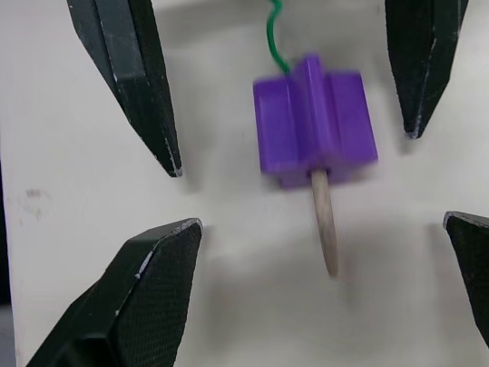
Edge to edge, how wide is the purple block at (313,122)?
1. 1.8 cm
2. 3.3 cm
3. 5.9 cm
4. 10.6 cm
2. 3.3 cm
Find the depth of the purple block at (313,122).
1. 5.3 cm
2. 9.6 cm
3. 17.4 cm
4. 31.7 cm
2. 9.6 cm
